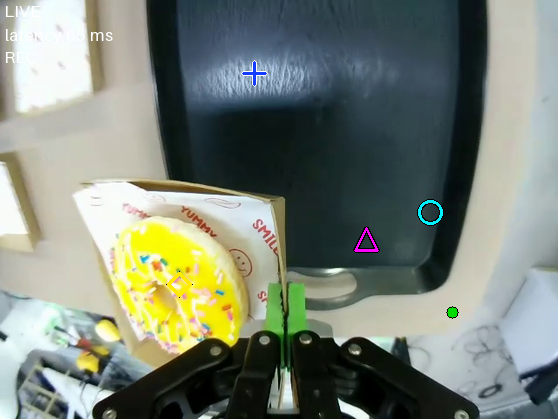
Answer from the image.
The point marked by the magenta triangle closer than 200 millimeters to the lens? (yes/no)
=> No
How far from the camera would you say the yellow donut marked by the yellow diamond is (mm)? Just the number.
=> 148
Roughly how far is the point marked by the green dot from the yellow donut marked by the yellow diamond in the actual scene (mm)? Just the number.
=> 368
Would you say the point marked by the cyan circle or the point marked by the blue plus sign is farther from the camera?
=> point marked by the cyan circle
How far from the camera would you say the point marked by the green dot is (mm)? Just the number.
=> 370
